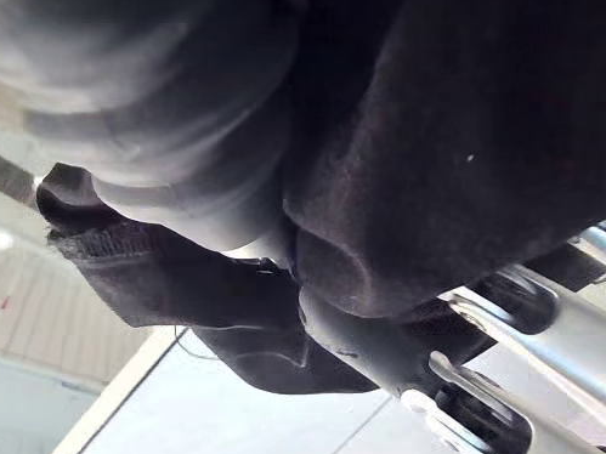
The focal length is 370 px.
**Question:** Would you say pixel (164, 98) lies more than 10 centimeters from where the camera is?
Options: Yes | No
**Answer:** No

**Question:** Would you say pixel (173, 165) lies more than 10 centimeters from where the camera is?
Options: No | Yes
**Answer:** No

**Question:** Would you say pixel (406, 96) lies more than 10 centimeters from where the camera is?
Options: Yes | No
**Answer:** No

